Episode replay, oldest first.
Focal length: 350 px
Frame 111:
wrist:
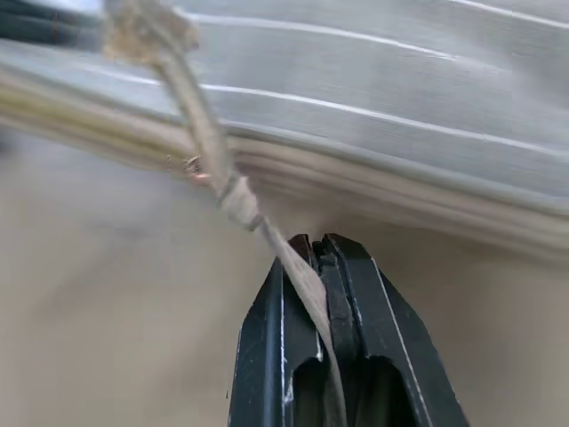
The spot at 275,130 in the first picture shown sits 0.080 metres from the camera.
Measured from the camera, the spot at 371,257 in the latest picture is 0.072 metres away.
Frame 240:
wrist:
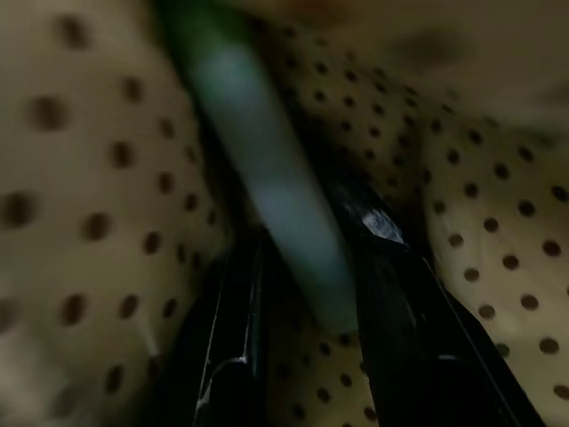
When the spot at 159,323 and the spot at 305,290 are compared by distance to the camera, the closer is the spot at 159,323.
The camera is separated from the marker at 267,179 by 0.081 metres.
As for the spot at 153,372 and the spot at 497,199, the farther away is the spot at 497,199.
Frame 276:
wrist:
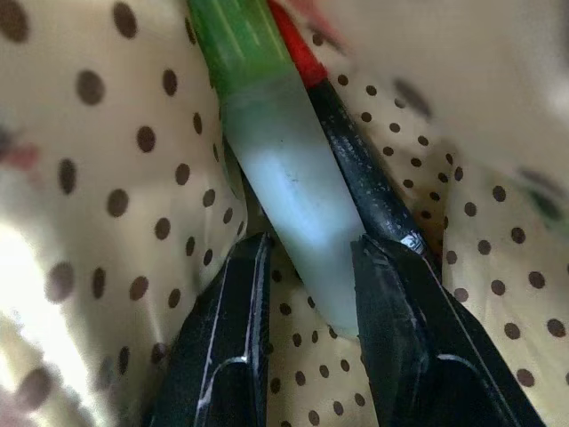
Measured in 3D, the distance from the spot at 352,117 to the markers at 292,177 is 0.032 metres.
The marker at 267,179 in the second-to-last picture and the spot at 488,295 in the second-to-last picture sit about 0.066 metres from each other.
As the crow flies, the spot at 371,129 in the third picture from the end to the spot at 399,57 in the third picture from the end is 0.022 metres.
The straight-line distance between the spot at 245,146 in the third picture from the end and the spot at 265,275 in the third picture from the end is 0.032 metres.
